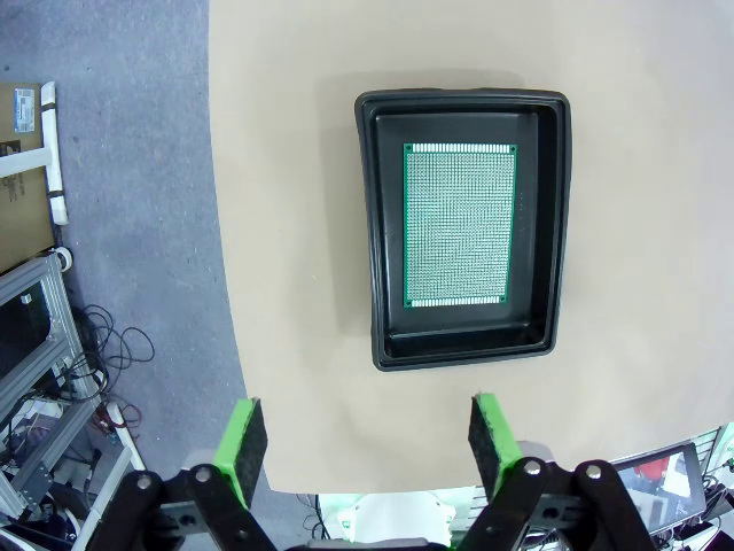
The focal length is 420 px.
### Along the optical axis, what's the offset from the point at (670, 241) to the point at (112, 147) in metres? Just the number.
0.771

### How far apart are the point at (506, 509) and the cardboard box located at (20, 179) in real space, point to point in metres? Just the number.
1.444

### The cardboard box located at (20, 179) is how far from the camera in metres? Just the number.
0.923

